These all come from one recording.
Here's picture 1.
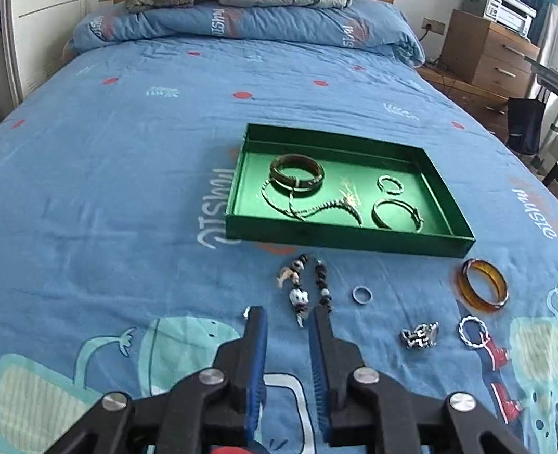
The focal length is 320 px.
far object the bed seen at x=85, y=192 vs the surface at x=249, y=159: surface at x=249, y=159
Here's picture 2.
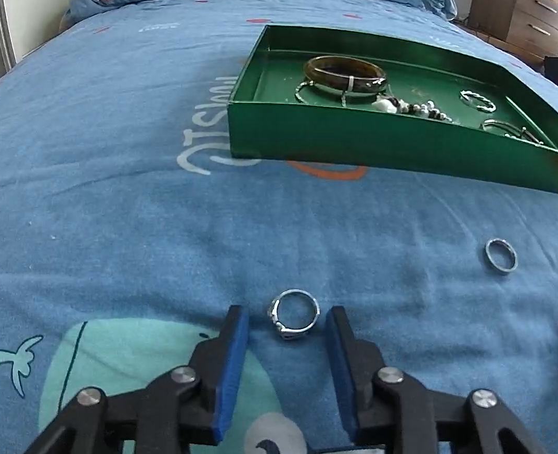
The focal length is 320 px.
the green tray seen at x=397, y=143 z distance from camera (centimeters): 16
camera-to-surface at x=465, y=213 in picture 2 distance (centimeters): 15
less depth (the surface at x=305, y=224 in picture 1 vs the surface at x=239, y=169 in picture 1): surface at x=305, y=224 in picture 1
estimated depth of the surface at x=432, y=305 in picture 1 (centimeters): 30
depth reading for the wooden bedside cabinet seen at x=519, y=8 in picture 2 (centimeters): 99
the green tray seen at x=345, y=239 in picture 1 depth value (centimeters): 34
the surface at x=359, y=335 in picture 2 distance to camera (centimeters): 11
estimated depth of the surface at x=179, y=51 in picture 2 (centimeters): 33
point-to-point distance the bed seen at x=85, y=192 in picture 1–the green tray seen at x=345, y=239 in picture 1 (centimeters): 34
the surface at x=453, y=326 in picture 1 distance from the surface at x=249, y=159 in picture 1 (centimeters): 35
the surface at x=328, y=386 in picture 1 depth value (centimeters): 7
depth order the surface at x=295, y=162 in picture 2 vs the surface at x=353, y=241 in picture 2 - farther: surface at x=295, y=162 in picture 2
